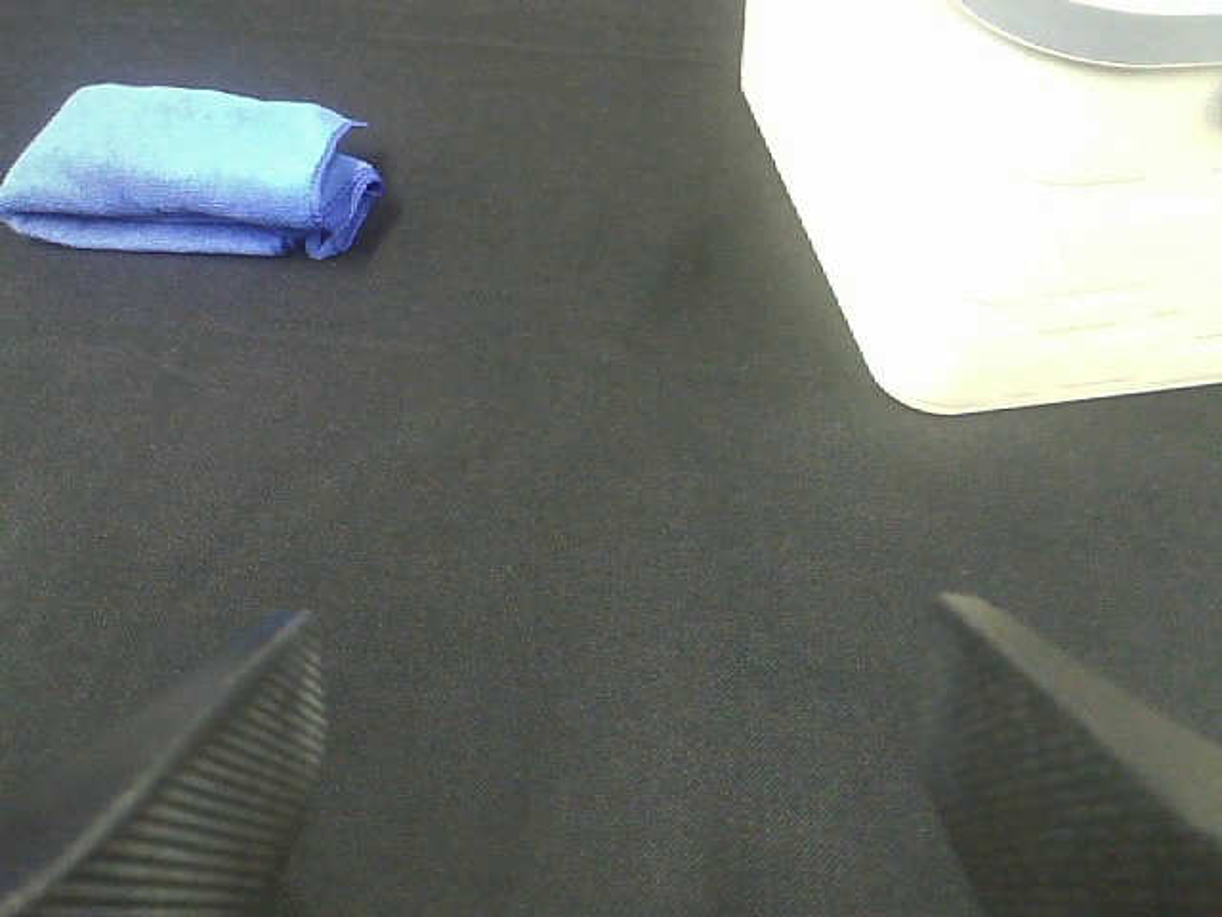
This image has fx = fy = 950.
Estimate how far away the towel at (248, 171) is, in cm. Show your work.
Actual span ≈ 18.5 cm
Edge pixels: (17, 163), (379, 177)
Apparent span = sqrt((379 - 17)^2 + (177 - 163)^2) = 362 px
Depth = focal length * actual span / apparent span = 950 * 18.5 / 362 = 48.5 cm
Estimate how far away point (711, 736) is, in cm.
34.1
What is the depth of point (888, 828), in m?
0.32
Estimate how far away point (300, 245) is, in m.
0.51
